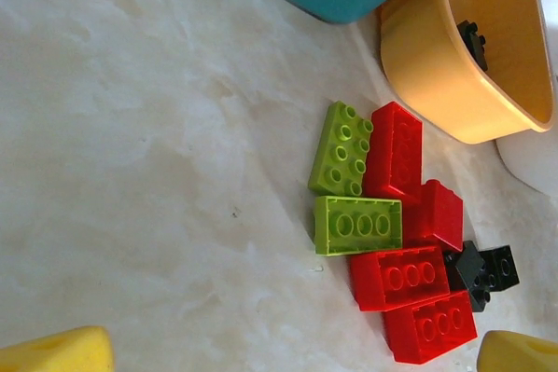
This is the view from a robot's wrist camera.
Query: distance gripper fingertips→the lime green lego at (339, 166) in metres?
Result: 0.141 metres, roughly.
